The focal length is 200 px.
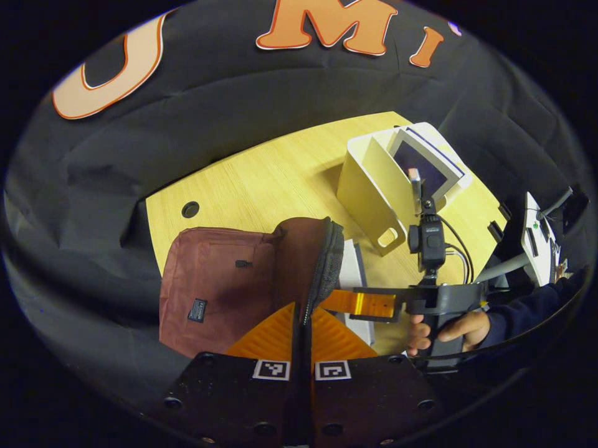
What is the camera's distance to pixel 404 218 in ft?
1.428

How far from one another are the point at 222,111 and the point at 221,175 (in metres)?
0.241

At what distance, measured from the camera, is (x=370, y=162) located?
1.465 feet

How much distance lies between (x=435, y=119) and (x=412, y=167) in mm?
1033

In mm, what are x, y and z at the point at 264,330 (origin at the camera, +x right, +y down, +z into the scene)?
(-19, 67, 96)

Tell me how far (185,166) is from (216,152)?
107 mm

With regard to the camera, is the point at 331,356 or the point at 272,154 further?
the point at 272,154

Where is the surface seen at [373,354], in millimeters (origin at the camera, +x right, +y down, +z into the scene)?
(36, 70, 71)

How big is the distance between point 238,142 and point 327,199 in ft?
1.106

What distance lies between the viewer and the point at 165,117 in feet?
1.004

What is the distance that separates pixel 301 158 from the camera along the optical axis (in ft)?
1.980

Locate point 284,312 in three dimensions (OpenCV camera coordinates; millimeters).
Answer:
(-9, 64, 116)

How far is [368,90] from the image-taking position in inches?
20.38

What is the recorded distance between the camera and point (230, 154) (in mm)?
590

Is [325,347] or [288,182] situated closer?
[325,347]

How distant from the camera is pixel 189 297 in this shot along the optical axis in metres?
0.320

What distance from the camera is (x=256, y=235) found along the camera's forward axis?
0.388 m

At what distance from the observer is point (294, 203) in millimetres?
523

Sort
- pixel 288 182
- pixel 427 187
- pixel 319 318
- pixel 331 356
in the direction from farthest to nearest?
pixel 288 182
pixel 427 187
pixel 319 318
pixel 331 356

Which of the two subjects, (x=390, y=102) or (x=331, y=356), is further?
(x=390, y=102)

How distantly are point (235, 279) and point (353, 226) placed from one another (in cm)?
31.6

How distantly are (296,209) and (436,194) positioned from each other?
1.118 feet

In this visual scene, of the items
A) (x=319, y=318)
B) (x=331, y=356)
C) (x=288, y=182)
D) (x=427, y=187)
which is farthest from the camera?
(x=288, y=182)
